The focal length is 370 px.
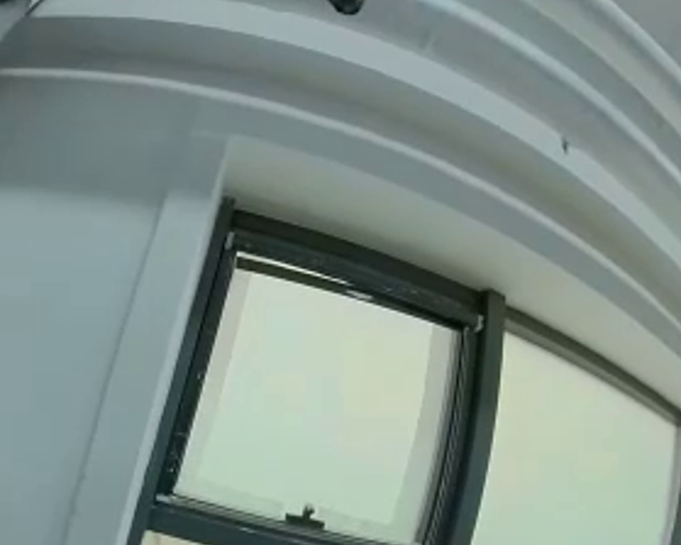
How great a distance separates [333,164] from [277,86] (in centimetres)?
29.0

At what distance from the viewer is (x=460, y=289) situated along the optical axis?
133.2 cm

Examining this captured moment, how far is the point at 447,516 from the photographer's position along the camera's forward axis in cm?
100.7

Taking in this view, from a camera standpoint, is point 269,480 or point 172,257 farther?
point 269,480

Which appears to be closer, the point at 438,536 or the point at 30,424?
the point at 30,424

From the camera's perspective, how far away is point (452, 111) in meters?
1.07

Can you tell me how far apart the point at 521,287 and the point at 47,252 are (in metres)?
1.35

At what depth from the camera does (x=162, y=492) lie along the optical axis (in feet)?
2.37

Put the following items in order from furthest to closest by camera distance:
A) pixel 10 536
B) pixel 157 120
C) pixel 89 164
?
1. pixel 157 120
2. pixel 89 164
3. pixel 10 536

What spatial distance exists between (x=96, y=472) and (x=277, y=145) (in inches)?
32.68

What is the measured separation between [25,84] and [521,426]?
187.4 cm

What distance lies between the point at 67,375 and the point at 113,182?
0.45 meters

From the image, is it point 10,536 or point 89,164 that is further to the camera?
point 89,164

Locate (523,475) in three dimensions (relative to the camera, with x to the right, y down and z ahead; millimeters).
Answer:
(689, 634, 1210)

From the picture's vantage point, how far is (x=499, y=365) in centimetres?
124.5

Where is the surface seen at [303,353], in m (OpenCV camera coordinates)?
(-0.101, 0.234, 1.101)

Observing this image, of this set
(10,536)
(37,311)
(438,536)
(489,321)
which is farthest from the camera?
(489,321)

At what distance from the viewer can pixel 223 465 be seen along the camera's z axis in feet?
2.90

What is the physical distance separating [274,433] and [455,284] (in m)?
0.78

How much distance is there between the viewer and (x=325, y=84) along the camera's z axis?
103.8 centimetres

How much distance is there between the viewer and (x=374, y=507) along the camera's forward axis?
1002mm

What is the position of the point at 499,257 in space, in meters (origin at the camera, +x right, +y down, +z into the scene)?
(0.469, -0.058, 1.185)

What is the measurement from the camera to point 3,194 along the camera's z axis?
63.9 centimetres
